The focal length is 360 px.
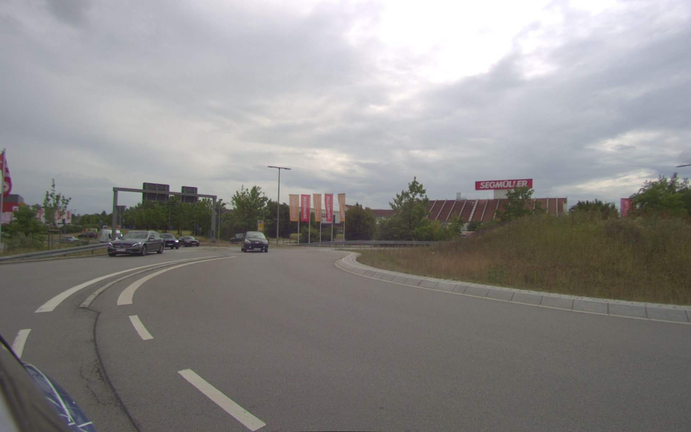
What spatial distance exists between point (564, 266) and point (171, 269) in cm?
1390

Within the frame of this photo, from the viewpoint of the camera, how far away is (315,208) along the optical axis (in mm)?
53624

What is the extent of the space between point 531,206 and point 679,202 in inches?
781

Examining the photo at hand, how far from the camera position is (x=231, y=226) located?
216 feet

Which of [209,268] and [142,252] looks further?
[142,252]

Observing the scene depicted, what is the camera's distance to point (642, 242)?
1160 cm

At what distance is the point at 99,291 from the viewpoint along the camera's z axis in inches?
330

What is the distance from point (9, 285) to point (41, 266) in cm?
711

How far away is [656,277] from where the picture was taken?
9.63 meters

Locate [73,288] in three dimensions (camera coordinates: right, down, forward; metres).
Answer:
(-6.55, 1.77, 8.82)

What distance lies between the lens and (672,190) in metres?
57.5

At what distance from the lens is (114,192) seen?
41603 mm

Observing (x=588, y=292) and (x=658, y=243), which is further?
(x=658, y=243)

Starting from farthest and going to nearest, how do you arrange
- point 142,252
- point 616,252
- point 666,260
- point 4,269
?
point 142,252 > point 4,269 > point 616,252 > point 666,260

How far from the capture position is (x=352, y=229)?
78742 mm

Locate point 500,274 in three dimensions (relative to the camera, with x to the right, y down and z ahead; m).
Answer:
(5.36, 1.95, 12.02)

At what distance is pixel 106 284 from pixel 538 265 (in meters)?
13.3

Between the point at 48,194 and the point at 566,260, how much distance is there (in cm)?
2955

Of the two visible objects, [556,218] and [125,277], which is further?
[556,218]

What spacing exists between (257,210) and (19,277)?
55156mm

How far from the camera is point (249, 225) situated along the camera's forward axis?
66008mm

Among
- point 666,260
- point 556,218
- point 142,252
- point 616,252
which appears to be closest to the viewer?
point 666,260

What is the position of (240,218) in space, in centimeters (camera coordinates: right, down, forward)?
(-1858, 65, 6726)
